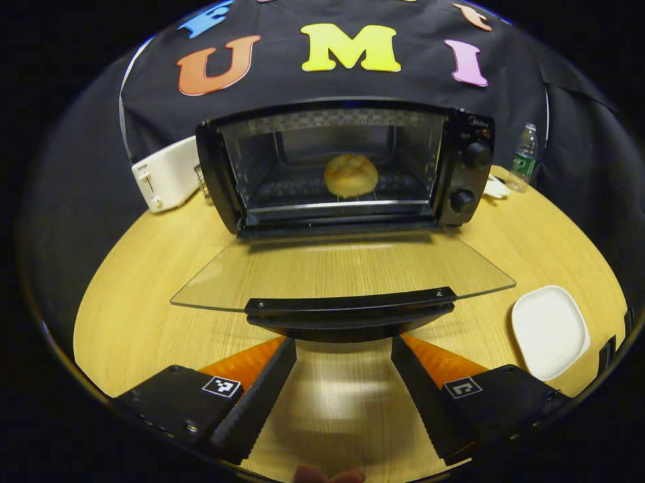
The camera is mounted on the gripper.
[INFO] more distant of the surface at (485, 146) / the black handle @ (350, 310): the surface at (485, 146)
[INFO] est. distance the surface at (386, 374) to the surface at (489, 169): 26.7 centimeters
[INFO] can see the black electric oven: yes
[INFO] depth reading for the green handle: can't see any green handle
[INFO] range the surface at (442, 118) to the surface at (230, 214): 27.0 centimeters
